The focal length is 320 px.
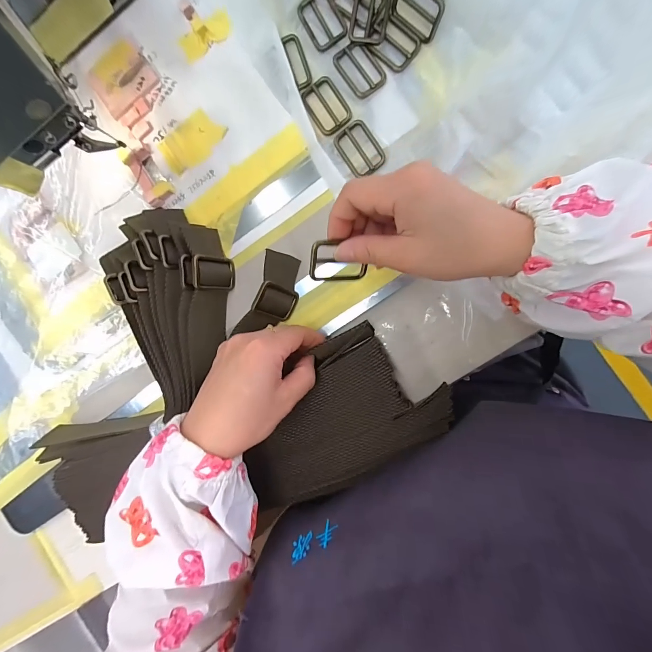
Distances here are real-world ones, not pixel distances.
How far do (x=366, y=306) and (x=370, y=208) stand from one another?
0.369ft

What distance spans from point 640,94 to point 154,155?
37.6 cm

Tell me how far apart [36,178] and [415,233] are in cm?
27.8

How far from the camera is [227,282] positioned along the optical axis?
0.945ft

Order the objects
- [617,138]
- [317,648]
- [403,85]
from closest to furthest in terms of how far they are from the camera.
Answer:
[317,648]
[617,138]
[403,85]

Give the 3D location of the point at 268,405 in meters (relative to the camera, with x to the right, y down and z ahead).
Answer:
(-0.039, 0.054, 0.214)

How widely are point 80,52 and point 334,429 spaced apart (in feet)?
1.366

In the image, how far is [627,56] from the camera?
202mm

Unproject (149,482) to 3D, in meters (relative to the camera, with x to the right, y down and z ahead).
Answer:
(-0.108, 0.096, 0.194)

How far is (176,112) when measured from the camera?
0.961 ft

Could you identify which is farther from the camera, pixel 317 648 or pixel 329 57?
pixel 329 57

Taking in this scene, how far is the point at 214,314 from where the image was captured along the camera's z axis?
0.288 metres

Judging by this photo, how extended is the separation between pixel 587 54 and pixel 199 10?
1.019 feet

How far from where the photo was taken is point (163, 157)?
0.295m

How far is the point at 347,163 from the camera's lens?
27.0 cm

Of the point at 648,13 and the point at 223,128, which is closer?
the point at 648,13

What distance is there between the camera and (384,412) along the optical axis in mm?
256

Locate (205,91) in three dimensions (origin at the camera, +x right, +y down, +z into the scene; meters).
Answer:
(-0.109, -0.212, 0.286)

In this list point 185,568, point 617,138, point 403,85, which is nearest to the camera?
point 185,568

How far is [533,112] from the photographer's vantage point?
24.1 centimetres

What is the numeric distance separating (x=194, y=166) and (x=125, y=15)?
0.499 ft

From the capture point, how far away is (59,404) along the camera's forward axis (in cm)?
32.4
